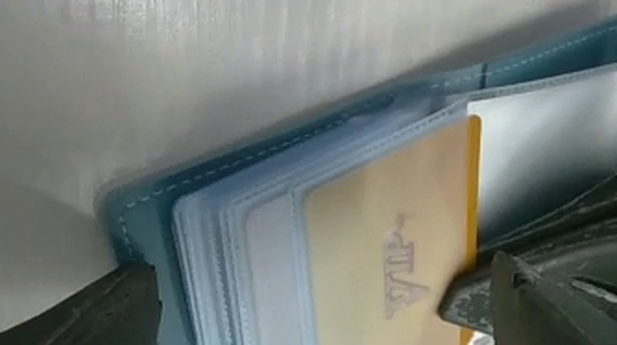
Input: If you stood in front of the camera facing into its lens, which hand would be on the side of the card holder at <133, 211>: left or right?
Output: right
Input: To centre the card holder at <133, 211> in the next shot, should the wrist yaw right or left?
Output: left
